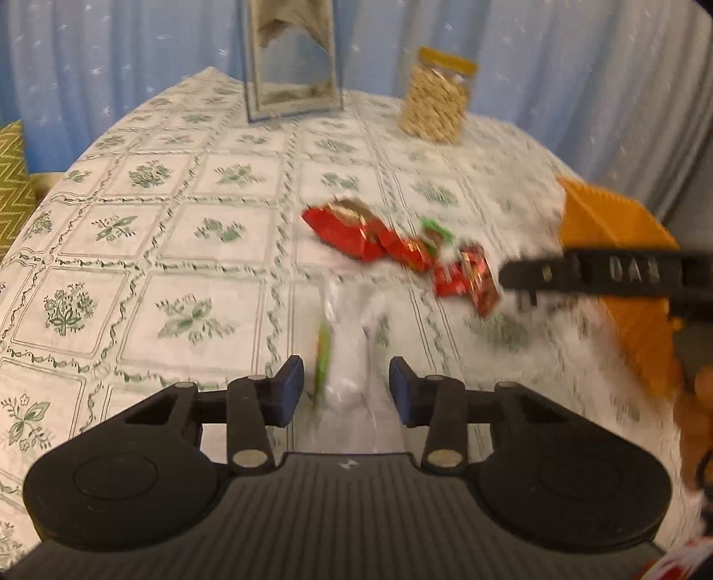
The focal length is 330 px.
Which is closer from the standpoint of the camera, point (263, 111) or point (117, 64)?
point (263, 111)

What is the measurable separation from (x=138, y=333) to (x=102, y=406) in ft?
0.169

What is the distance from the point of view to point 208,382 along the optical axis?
15.8 cm

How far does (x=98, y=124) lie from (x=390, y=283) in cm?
87.5

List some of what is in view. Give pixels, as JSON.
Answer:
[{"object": "clear packet", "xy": [350, 339]}]

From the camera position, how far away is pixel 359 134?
1.372ft

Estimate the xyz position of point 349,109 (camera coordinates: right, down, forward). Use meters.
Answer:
(0.003, -0.285, 0.501)

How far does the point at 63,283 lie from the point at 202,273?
11.6 centimetres

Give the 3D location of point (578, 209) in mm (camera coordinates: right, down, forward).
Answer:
(236, -74, 276)

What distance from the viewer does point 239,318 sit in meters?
0.191

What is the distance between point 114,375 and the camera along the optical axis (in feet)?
0.479

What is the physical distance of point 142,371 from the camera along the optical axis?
6.03 inches

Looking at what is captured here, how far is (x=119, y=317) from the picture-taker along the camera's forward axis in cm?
17.3

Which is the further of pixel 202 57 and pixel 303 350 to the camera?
pixel 202 57

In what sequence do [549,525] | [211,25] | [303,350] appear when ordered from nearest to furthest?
[549,525] < [303,350] < [211,25]

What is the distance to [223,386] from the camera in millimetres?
158

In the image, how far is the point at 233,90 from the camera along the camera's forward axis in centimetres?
51.2

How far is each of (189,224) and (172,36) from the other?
62.8 centimetres
